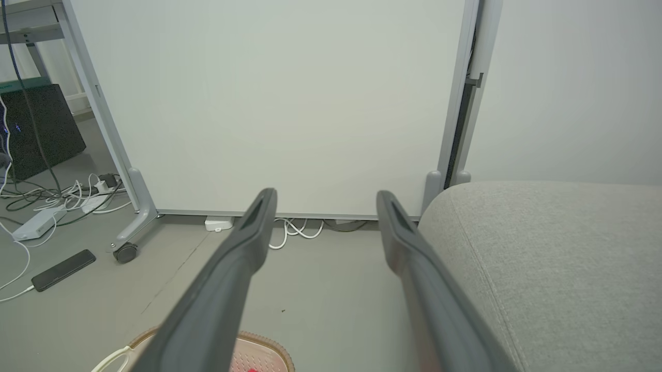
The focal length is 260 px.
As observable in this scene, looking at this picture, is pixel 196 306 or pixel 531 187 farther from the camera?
pixel 531 187

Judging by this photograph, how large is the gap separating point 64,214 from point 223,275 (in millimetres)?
1477

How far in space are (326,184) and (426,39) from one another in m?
0.456

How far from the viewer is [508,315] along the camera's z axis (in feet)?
0.774

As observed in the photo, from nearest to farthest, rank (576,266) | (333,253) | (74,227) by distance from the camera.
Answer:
(576,266), (333,253), (74,227)

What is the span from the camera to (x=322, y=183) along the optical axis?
2.567 ft

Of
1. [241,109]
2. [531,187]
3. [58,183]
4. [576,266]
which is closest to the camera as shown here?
[576,266]

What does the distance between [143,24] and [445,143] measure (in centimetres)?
83.3

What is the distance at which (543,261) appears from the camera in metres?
0.268

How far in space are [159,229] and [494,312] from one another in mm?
1049

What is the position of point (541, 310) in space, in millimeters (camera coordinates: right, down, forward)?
(198, 116, 226)

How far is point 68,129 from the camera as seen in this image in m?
1.697

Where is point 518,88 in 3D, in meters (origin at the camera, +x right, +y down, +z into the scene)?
(0.459, -0.233, 0.591)

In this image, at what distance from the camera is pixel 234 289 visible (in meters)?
0.069

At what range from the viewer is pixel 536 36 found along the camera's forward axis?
535 millimetres

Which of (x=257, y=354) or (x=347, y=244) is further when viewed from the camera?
(x=347, y=244)

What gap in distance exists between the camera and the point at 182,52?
25.06 inches

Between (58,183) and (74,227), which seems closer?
(74,227)

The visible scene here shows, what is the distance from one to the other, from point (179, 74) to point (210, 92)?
9.1 cm

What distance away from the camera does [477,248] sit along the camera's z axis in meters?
0.318

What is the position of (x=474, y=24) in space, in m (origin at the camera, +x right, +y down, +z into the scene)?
(0.324, -0.356, 0.543)

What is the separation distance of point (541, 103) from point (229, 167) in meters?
0.866

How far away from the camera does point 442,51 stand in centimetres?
57.6
